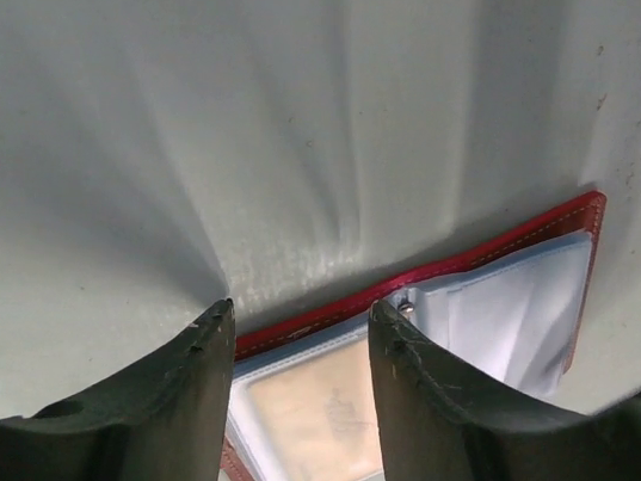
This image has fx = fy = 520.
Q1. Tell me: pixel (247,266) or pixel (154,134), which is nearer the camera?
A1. Pixel (154,134).

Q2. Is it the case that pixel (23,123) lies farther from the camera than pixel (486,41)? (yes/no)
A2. No.

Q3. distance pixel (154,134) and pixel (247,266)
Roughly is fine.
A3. 47 mm.

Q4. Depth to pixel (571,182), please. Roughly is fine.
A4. 174 mm.

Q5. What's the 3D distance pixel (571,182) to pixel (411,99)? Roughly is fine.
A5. 74 mm.

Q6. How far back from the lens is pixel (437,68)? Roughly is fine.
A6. 132 mm.

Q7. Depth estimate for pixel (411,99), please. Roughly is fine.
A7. 134 mm.

